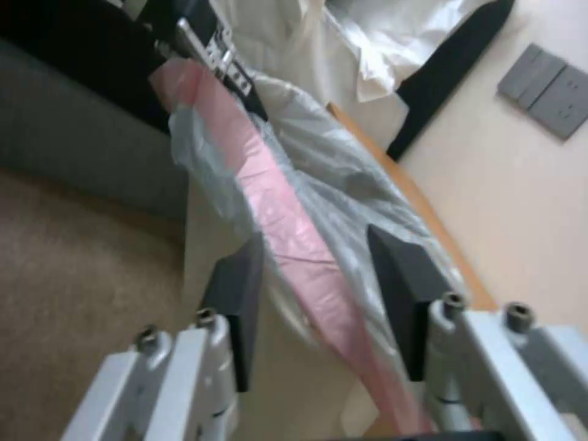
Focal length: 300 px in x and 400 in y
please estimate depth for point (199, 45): Approximately 9.4 inches.
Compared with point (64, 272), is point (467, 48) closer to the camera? No.
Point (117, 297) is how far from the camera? Approximately 22.0 inches.
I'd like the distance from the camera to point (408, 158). Approximately 32.0 inches.
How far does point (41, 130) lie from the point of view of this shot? Approximately 21.7 inches.
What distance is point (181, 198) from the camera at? Approximately 29.1 inches.
